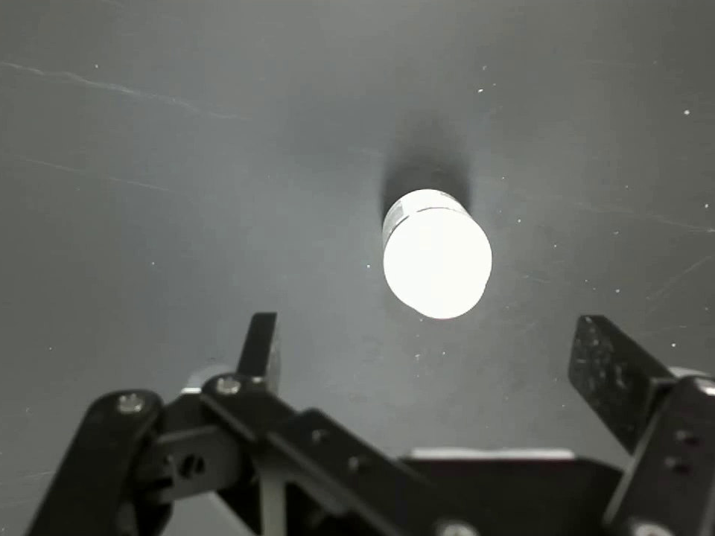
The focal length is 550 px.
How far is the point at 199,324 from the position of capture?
1.268ft

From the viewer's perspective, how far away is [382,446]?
16.33 inches

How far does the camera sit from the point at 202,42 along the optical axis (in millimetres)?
330

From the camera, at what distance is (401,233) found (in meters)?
0.29

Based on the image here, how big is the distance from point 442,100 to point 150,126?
18.5cm

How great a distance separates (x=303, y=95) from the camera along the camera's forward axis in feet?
1.11

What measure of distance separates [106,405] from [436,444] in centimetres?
34.5

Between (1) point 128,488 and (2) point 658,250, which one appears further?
(2) point 658,250

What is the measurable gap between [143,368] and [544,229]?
0.30m

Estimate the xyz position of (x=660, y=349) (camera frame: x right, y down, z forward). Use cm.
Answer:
(20.6, 5.6, 38.5)

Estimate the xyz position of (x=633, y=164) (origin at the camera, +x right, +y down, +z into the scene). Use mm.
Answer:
(169, -64, 348)

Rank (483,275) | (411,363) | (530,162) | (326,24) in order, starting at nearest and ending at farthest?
(483,275) < (326,24) < (530,162) < (411,363)

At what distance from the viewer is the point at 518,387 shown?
0.40 m

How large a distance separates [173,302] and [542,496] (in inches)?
13.17

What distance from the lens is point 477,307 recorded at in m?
0.38

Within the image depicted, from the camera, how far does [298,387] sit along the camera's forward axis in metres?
0.40

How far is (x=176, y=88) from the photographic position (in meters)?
0.34

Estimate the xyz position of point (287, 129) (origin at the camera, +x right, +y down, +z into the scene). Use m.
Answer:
(-0.044, -0.088, 0.345)

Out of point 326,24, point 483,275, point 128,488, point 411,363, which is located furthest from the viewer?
point 411,363

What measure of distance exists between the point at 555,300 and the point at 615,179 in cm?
8.6

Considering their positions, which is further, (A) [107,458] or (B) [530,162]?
(B) [530,162]

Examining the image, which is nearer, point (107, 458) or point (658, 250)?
point (107, 458)

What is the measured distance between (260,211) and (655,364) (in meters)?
0.27
